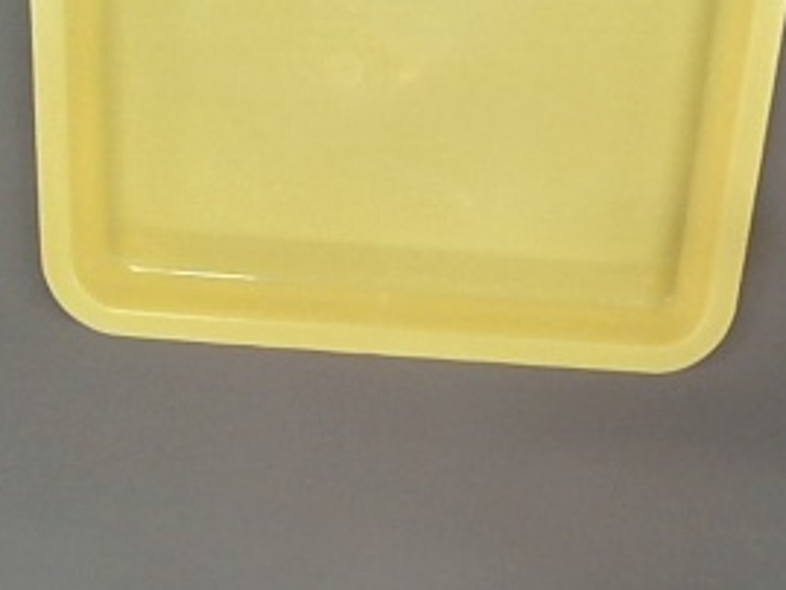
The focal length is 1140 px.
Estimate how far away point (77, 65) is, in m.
0.51
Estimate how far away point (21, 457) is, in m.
0.60
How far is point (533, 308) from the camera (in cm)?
57.1
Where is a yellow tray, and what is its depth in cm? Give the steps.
Pixel: (407, 42)
Opposite edges: (36, 29), (773, 86)
Size in the image = √((773 - 36)² + (86 - 29)²) = 739 px
Actual size ≈ 33.0 cm
Depth = focal length × actual size / size in the image = 1140 × 33.0 / 739 = 50.9 cm
